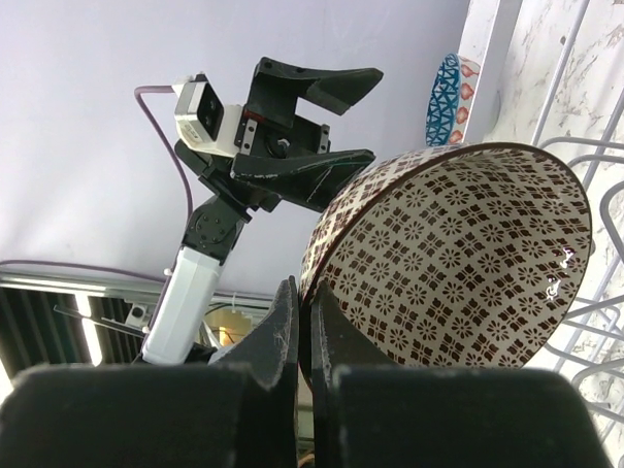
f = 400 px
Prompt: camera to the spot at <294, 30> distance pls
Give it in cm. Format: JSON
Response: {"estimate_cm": 65.2}

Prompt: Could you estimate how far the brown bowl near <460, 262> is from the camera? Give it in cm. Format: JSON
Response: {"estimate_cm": 18.5}

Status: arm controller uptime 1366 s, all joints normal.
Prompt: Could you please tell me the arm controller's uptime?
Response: 1366 s

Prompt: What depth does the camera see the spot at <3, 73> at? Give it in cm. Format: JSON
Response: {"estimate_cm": 70.4}

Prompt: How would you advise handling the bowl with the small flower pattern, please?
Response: Grip it gently but firmly by the rim, and keep it clear of the wire rack while moving it.

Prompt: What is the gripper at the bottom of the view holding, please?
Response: The rim of a brown patterned bowl

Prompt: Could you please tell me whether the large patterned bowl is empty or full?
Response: It's empty

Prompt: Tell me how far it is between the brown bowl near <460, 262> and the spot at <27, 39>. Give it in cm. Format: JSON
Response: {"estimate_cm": 81.0}

